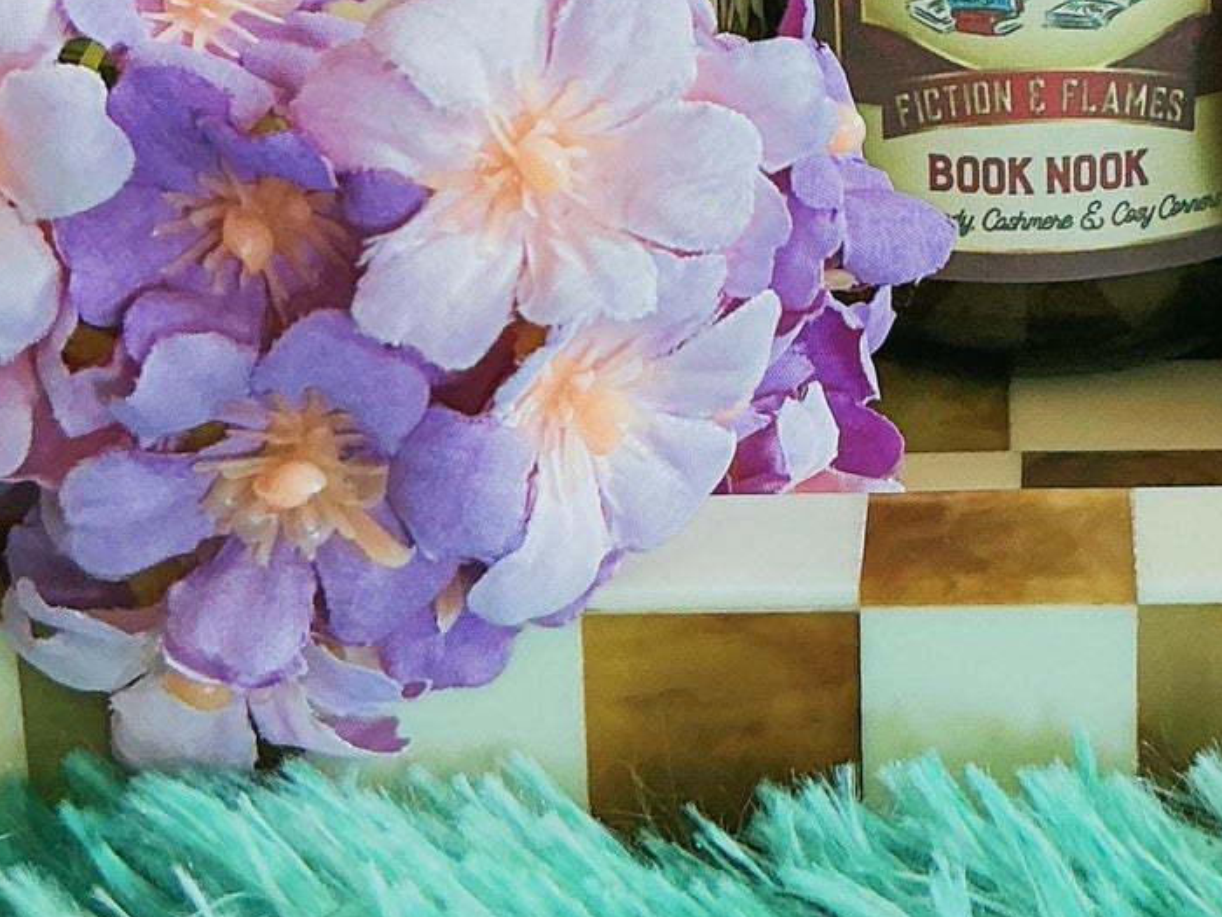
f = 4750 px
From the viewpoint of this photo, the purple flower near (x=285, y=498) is 462 millimeters away.
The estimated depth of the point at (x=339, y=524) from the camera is 465 millimeters.
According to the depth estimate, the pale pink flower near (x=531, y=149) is 462 millimeters from the camera.
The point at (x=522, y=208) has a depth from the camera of 460 millimeters.
